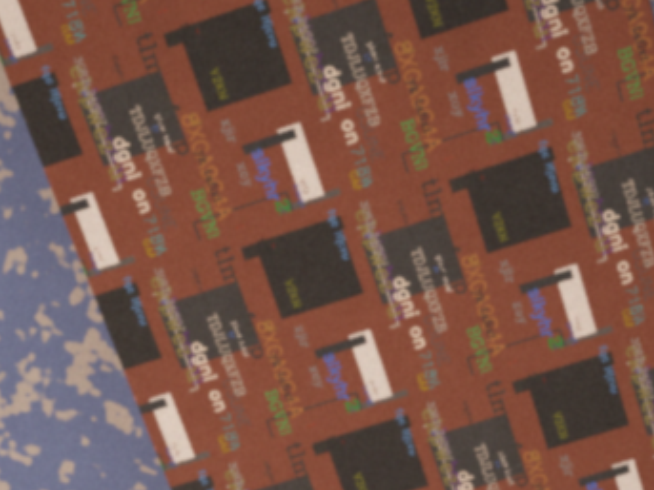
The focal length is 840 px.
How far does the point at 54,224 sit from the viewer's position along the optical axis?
298 mm

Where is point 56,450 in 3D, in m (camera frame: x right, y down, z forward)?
(-0.099, 0.075, 0.311)

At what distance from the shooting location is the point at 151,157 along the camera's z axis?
259mm

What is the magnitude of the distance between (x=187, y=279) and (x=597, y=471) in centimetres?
14.5

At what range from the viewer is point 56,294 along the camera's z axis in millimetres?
302

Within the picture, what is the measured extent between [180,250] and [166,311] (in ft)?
0.07

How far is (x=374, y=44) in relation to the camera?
0.25 meters

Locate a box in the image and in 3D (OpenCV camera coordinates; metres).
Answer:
[386,237], at (0.018, -0.002, 0.257)

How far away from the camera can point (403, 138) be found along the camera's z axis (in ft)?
0.83

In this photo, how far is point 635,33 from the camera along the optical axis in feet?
0.80

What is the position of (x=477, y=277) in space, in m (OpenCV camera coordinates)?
(0.047, 0.010, 0.257)

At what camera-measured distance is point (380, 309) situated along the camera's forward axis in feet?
0.85

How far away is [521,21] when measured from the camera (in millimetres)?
245
